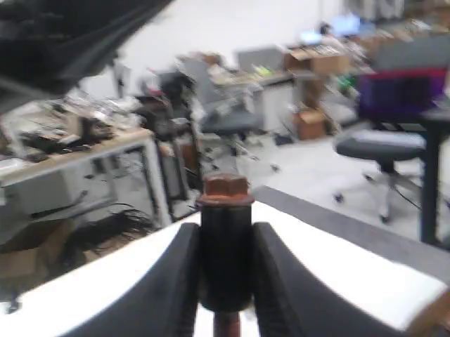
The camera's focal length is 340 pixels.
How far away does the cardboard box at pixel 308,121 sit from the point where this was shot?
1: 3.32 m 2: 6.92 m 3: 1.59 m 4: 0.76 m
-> 1: 3.32 m
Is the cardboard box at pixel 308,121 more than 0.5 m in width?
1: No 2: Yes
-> 1: No
